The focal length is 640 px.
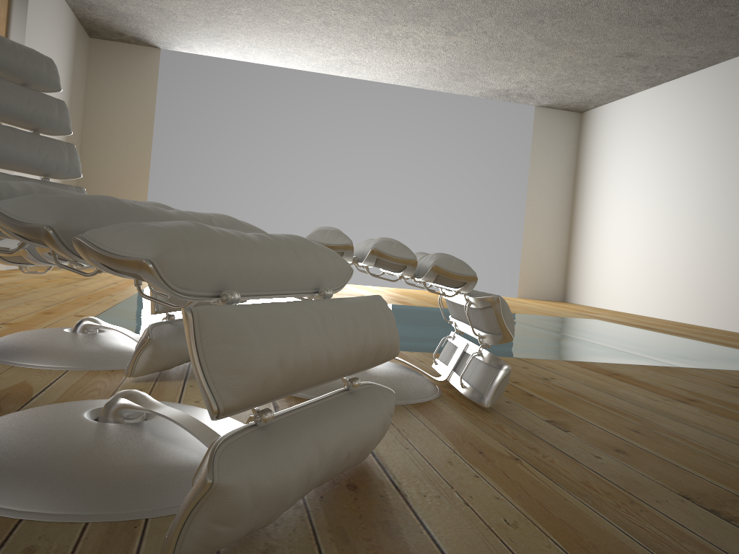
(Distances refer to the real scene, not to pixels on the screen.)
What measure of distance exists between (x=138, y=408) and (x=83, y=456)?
138 millimetres

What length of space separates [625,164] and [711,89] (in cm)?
136

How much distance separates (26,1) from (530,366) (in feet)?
15.4

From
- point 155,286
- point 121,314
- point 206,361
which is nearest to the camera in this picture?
point 206,361

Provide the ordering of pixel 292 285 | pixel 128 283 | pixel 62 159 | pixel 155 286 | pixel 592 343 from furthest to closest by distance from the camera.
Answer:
pixel 128 283, pixel 592 343, pixel 62 159, pixel 292 285, pixel 155 286

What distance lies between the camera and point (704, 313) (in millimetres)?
5861

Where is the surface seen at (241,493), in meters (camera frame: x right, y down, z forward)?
(-0.14, 0.26, 0.71)

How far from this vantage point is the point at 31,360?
1.69 meters

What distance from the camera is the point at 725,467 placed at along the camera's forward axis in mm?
1337

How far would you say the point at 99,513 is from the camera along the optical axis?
83cm

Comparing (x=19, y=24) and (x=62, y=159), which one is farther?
(x=19, y=24)

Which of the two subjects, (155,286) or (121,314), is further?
(121,314)

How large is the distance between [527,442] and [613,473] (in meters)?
0.20

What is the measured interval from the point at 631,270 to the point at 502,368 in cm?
590

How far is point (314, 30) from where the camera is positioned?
19.9 feet

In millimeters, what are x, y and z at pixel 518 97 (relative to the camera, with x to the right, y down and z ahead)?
(1809, -1953, 7767)

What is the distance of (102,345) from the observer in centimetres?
180

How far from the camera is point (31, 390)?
4.72 feet

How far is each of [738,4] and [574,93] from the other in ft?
8.92

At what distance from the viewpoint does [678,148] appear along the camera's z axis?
6.41 meters

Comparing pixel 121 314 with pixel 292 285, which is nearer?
pixel 292 285

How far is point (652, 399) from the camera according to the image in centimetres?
202

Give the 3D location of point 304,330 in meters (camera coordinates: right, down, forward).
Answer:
(-0.08, 0.09, 0.82)
